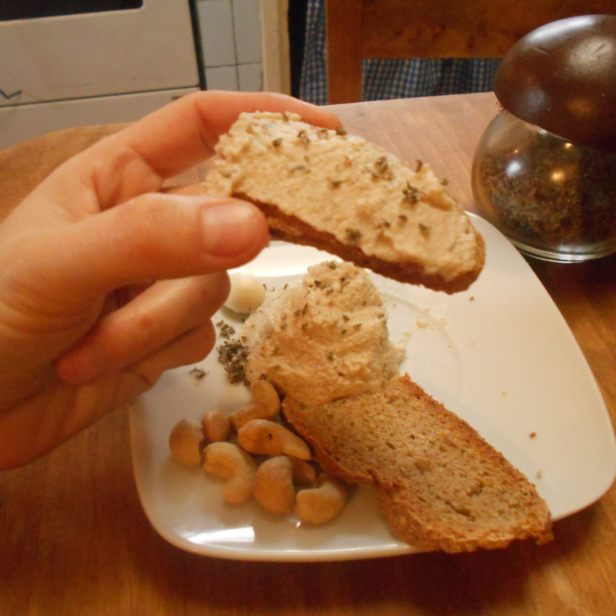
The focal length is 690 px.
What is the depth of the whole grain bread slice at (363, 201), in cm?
21.6
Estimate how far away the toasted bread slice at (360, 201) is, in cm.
21.6
